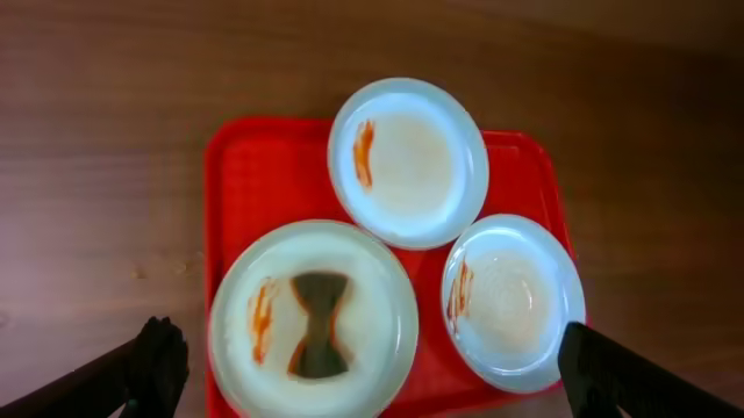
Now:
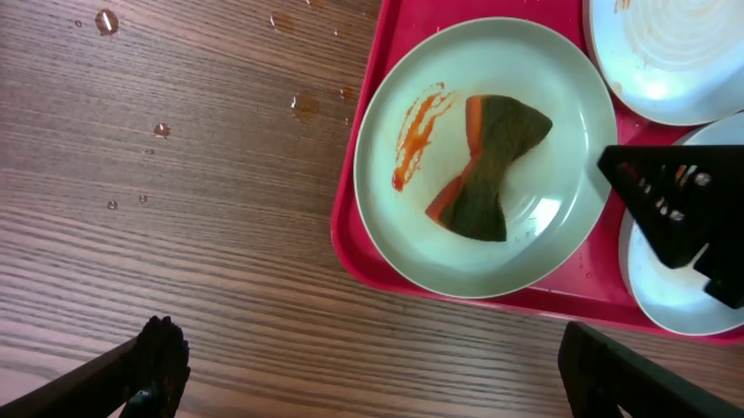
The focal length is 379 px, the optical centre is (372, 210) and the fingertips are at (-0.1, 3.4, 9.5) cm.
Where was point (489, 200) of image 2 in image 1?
[323, 345]
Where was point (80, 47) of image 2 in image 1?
out of view
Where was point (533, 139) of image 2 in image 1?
[339, 292]
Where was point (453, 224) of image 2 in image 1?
[307, 374]
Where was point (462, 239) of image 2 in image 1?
[325, 383]
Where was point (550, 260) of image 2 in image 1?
[398, 378]
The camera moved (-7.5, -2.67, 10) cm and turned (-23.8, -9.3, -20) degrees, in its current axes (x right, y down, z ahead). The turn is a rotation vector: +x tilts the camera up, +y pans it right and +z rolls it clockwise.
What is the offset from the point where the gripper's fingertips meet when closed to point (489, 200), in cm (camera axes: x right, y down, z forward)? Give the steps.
In image 1: (323, 345)
Lens distortion: small
Corrected for the turn = (323, 345) rotated by (23.8, 9.3, 20) degrees = (371, 172)
Shift in x = 371 - 489 = -118 px
Pixels from centre = 371 - 372 = -1 px
Depth = (focal length * move right - pixels from centre * move ahead) / shift = (379 * (-7.5) - (-1) * 10) / (-118) = (-2842.5 - (-10)) / (-118) = -2832.5 / (-118) = 24.0 cm
Right of the camera = (x - centre x) * depth / focal length = (489 - 372) * 24.0 / 379 = 7.4 cm
Down from the camera = (y - centre y) * depth / focal length = (200 - 210) * 24.0 / 379 = -0.6 cm
Offset = (right, down, depth) - fingertips = (7.4, -0.6, 24.0) - (-0.1, 3.4, 9.5) = (7.5, -4.0, 14.5) cm
Is that point where the fingertips would close? no
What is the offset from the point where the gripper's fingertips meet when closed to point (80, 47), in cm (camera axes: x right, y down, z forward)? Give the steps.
In image 1: out of view, so can't triangulate
Depth ~ 21.2 cm
Right of the camera ~ -16.6 cm
Down from the camera ~ -9.3 cm
Offset = (right, down, depth) - fingertips = (-16.6, -9.3, 21.2) - (-0.1, 3.4, 9.5) = (-16.5, -12.7, 11.7) cm
Is that point where the fingertips would close? no
